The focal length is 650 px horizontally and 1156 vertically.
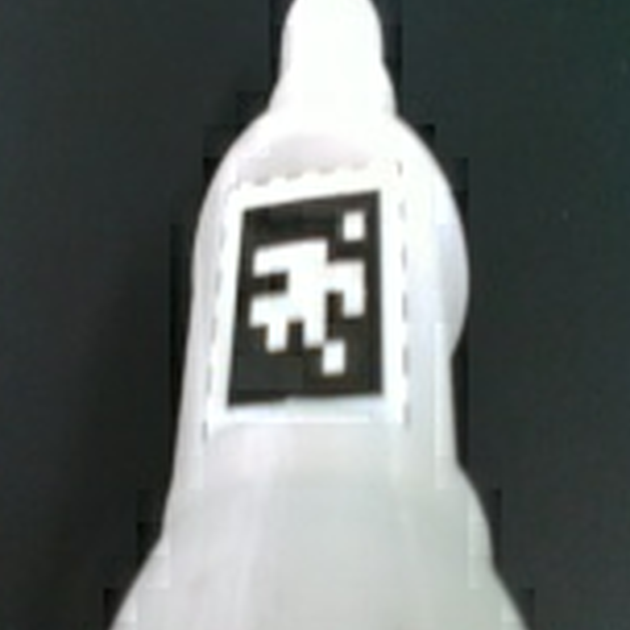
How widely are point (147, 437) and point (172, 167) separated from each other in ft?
0.12

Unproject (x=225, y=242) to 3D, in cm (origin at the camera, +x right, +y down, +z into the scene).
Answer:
(-1.2, -0.6, 8.8)

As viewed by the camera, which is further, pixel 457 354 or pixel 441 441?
pixel 457 354

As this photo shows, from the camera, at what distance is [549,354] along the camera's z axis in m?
0.14

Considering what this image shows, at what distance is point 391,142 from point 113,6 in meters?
0.09

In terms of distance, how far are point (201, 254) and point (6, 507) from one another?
5.0cm

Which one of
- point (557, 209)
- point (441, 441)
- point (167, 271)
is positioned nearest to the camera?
point (441, 441)

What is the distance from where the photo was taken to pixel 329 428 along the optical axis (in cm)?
7.7

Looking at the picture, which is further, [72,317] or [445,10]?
[445,10]

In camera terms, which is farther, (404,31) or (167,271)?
(404,31)

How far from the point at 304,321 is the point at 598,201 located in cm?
10.0

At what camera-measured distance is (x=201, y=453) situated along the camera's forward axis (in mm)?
78

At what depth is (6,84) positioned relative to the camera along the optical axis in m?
0.14

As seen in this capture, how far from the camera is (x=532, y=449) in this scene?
0.445ft

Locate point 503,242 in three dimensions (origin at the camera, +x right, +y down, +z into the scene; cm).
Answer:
(4.2, -0.9, 14.9)

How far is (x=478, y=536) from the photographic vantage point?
0.233 ft

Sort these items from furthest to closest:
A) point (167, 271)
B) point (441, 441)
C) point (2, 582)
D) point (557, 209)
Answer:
1. point (557, 209)
2. point (167, 271)
3. point (2, 582)
4. point (441, 441)

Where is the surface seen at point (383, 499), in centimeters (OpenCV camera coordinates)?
(0.7, 1.1, 7.1)

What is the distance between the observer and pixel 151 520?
0.12m

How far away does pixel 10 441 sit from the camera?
0.12 m

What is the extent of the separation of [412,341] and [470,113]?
0.08 meters

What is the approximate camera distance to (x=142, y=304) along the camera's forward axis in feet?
0.42
